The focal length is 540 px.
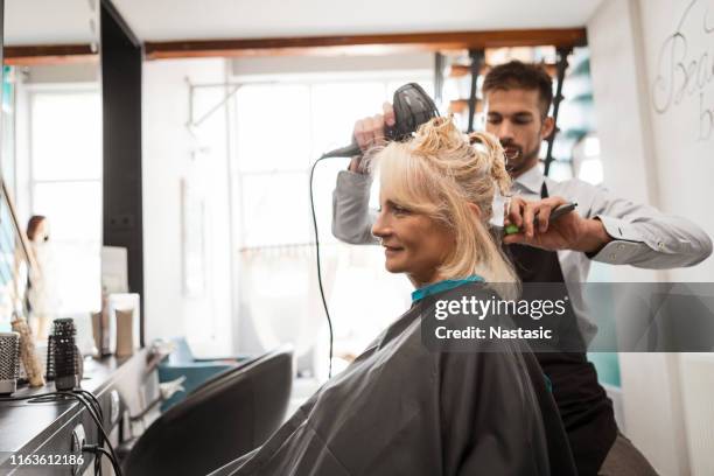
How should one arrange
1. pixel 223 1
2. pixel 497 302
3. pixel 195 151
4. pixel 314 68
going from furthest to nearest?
pixel 314 68, pixel 195 151, pixel 223 1, pixel 497 302

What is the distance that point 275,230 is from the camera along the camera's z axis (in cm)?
524

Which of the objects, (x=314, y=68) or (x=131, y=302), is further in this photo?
(x=314, y=68)

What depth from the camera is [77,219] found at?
70.0 inches

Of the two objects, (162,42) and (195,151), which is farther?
(195,151)

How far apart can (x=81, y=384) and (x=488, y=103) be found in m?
1.38

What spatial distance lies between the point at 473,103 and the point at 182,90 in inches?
76.9

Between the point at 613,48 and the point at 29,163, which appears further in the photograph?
the point at 613,48

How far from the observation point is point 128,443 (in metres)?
1.96

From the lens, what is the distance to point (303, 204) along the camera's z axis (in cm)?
521

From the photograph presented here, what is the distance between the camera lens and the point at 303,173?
5305 mm

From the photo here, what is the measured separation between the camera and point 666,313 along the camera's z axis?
156 cm

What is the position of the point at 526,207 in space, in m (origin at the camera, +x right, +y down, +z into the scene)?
(0.37, -0.07, 1.19)

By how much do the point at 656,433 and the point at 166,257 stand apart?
7.91ft

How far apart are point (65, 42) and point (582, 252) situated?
166cm

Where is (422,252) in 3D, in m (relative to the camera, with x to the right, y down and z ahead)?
(0.14, 0.03, 1.18)

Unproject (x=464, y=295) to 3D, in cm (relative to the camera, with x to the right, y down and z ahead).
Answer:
(22, 12, 110)

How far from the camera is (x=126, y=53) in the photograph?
2.46 m

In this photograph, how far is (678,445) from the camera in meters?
1.87

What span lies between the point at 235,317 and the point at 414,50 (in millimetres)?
3689

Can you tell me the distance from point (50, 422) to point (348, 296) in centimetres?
319

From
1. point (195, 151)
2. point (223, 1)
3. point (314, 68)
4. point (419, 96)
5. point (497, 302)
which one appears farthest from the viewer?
point (314, 68)

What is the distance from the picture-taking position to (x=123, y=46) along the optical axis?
96.3 inches
